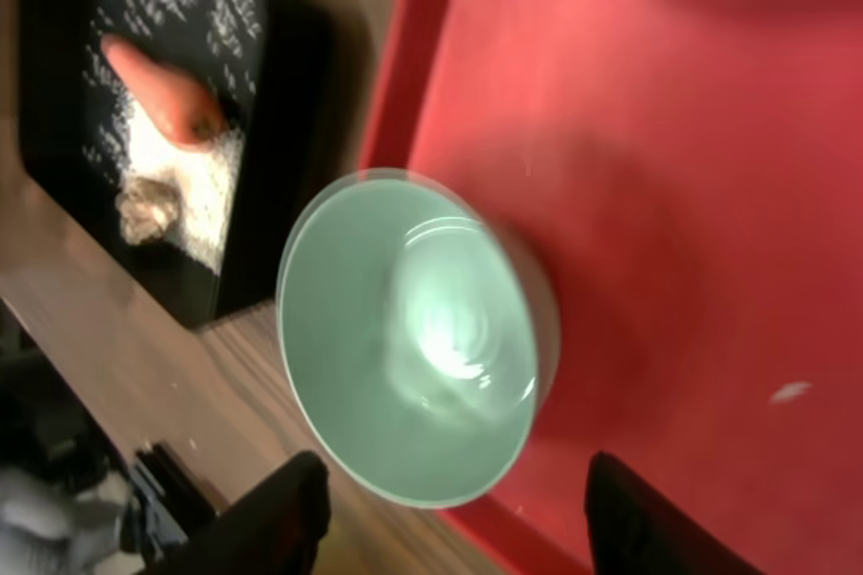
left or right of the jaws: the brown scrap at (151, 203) left
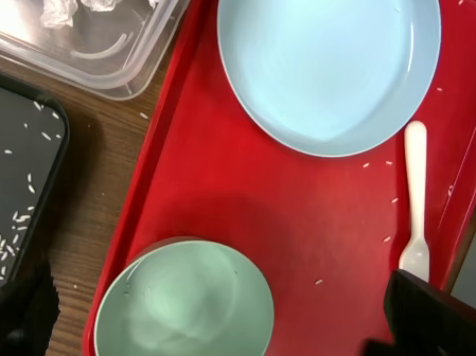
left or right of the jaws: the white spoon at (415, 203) right
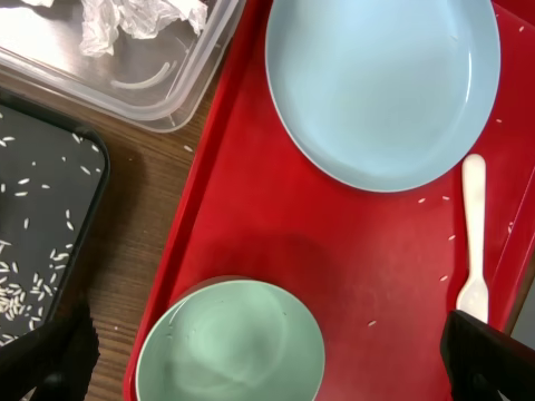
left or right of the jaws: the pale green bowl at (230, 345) left
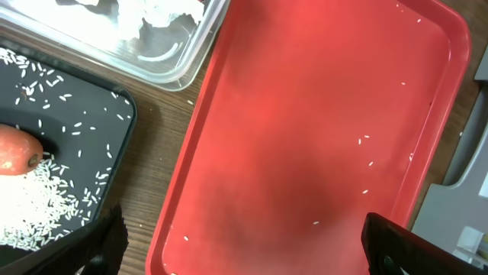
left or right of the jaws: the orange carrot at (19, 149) left
